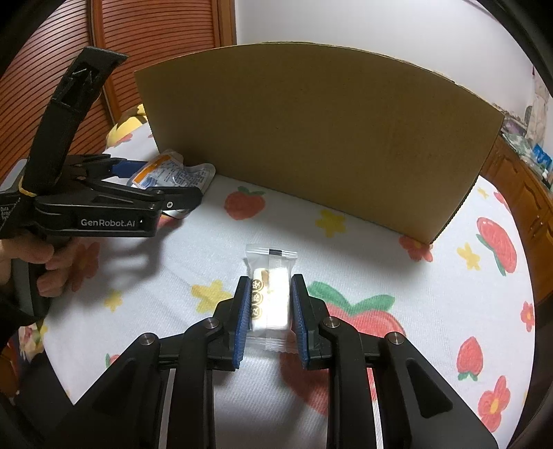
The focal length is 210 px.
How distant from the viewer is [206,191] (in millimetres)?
192

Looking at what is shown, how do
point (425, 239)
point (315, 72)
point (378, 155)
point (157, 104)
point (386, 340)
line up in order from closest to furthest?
point (386, 340), point (315, 72), point (378, 155), point (425, 239), point (157, 104)

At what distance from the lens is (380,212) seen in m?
0.147

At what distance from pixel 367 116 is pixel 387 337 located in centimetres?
11.2

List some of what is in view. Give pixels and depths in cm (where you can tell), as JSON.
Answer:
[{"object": "box", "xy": [311, 138], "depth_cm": 13.0}, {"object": "small clear-wrapped white snack", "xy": [269, 300]}, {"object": "wooden slatted door", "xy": [156, 41]}]

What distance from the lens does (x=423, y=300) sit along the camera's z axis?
115mm

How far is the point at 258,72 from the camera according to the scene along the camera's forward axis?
106 millimetres

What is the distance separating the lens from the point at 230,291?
0.130m

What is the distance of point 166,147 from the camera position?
0.698 ft

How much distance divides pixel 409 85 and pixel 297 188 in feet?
0.388

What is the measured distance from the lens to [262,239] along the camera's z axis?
155mm

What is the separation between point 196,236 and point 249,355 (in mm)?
97

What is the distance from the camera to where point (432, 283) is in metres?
0.122

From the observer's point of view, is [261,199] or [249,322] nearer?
[249,322]

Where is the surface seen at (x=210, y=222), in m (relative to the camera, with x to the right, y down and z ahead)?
(-0.049, -0.006, 0.167)

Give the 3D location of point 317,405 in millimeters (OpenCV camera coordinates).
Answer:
(25, 94, 83)

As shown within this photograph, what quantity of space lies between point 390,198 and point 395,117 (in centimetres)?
6.0

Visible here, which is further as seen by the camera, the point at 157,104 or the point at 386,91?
the point at 157,104
